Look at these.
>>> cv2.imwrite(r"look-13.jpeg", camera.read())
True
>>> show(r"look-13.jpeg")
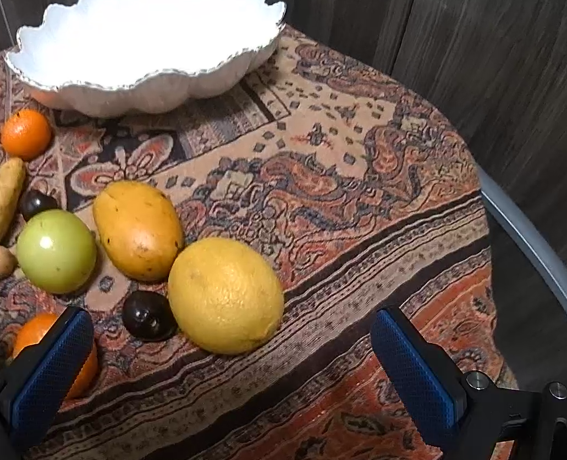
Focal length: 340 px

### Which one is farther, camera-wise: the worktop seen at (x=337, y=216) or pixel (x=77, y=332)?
The worktop seen at (x=337, y=216)

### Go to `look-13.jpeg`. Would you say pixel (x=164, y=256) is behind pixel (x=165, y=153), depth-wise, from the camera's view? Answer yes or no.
No

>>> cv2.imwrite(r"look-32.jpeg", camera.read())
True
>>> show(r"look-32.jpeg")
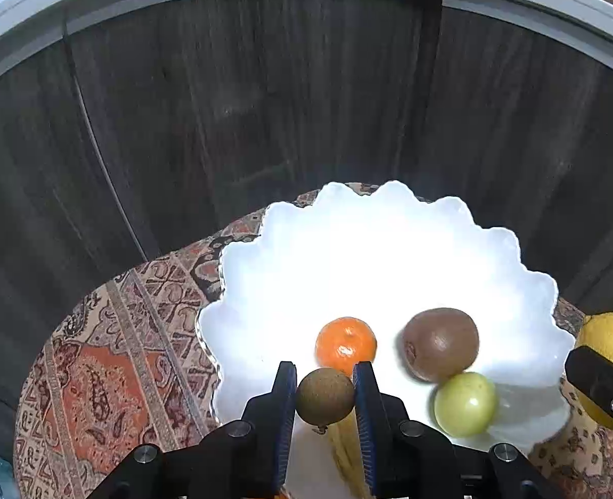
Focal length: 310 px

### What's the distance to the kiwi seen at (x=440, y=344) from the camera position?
Approximately 194 mm

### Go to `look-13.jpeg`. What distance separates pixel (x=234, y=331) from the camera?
Approximately 142 mm

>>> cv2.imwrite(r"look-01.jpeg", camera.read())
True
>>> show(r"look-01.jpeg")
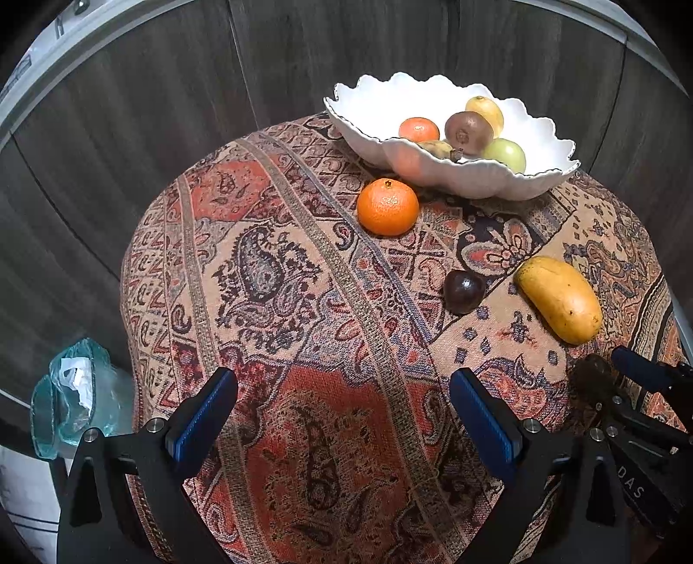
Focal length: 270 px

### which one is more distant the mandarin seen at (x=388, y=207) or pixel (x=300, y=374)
The mandarin seen at (x=388, y=207)

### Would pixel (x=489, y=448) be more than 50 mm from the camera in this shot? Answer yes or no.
Yes

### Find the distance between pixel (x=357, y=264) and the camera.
Approximately 187 mm

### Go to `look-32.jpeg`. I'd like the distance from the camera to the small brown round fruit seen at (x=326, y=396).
Approximately 99 mm

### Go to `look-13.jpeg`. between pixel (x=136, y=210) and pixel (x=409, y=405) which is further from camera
Pixel (x=136, y=210)

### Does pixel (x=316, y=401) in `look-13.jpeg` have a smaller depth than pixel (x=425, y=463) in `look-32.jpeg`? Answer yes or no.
No

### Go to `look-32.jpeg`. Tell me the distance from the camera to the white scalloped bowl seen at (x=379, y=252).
Approximately 294 mm

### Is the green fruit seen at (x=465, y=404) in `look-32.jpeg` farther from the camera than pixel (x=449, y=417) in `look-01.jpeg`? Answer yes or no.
Yes

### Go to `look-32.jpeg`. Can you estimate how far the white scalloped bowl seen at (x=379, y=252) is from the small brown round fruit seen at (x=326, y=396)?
Approximately 211 mm

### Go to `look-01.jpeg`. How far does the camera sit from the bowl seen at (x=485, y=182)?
Approximately 165 mm

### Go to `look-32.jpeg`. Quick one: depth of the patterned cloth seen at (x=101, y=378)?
Approximately 221 mm

